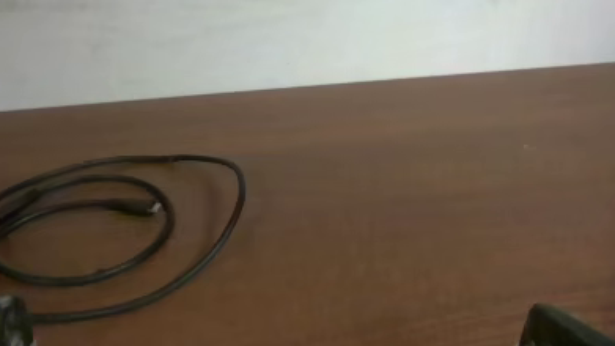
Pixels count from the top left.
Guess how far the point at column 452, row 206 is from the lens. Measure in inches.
about 16.9 inches
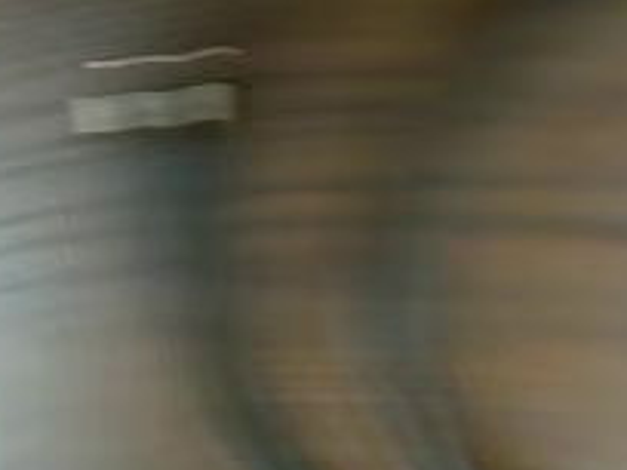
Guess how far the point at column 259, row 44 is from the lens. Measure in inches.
about 5.1 inches
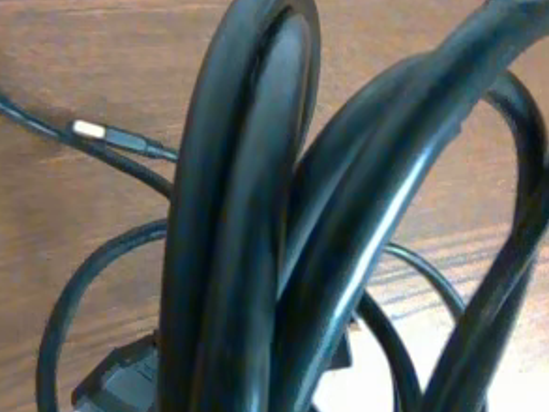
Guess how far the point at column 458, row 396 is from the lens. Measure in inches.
about 5.2 inches
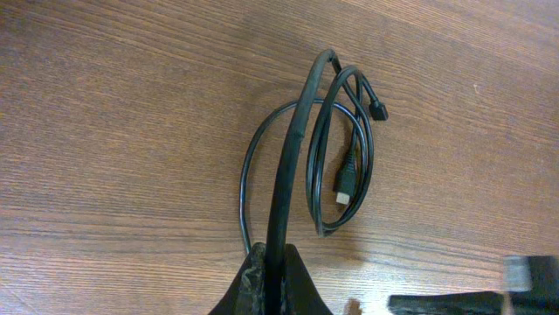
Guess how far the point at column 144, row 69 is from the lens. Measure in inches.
about 9.5 inches
